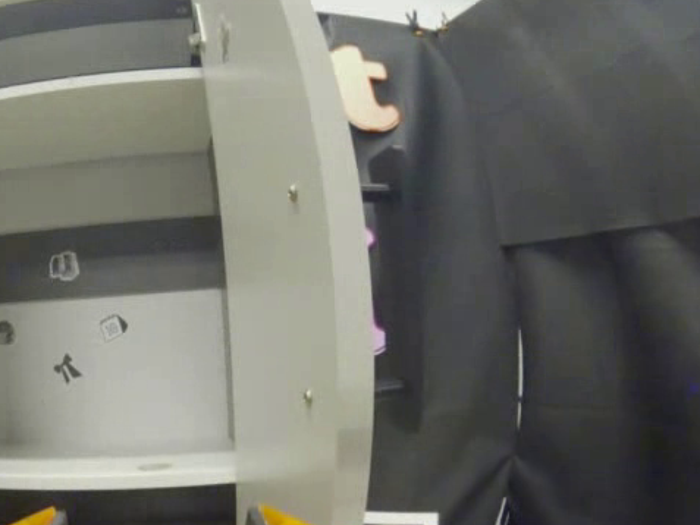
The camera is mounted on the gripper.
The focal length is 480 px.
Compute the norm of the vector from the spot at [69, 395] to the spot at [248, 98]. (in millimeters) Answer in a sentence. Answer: The actual distance between the spot at [69, 395] and the spot at [248, 98] is close to 558 millimeters.
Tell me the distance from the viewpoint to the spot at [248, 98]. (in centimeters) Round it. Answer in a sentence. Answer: The distance between the lens and the spot at [248, 98] is 26 centimeters.
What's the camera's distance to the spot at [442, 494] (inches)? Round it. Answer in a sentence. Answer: Looking through the camera, the spot at [442, 494] is about 41 inches away.
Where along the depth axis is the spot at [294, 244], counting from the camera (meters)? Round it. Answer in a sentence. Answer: The distance between the lens and the spot at [294, 244] is 0.21 meters.
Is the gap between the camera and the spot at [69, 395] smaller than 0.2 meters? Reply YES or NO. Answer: NO.
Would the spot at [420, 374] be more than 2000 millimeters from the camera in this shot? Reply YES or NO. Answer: NO.
